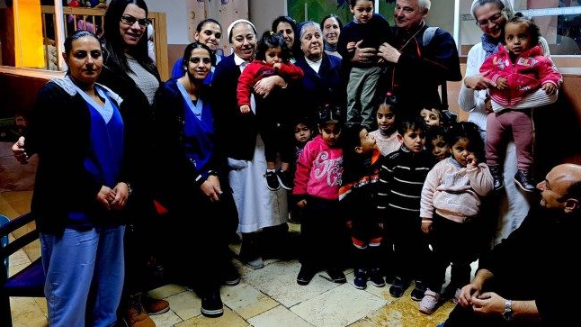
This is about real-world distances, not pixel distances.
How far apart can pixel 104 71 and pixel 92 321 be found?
1223mm

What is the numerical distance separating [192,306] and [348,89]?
1.69m

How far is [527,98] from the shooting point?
2.69m

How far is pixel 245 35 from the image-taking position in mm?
3525

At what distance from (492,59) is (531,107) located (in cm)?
32

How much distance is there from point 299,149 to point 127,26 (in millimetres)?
1388

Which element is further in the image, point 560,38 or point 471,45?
point 471,45

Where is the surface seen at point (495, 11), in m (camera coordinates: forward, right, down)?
(2.82, 1.10, -0.82)

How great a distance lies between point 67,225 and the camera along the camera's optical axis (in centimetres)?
227

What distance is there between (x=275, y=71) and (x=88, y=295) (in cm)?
167

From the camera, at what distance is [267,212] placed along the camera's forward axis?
3.54 metres

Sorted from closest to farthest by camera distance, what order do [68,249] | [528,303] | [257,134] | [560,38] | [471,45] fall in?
1. [528,303]
2. [68,249]
3. [257,134]
4. [560,38]
5. [471,45]

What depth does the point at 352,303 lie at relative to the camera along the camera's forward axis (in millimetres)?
3164

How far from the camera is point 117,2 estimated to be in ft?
9.14

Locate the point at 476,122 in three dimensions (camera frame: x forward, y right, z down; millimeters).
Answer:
(3071, 1086, -237)

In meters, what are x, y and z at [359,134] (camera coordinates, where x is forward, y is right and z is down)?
(3.34, 0.44, -0.18)

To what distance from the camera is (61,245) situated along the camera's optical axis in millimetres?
2274

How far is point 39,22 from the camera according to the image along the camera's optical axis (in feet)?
16.4

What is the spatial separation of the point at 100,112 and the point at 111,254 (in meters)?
0.70

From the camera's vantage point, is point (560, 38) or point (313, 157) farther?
point (560, 38)

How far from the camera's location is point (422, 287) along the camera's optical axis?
3.18 metres

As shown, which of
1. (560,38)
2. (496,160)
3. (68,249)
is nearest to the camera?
(68,249)

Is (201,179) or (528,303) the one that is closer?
(528,303)
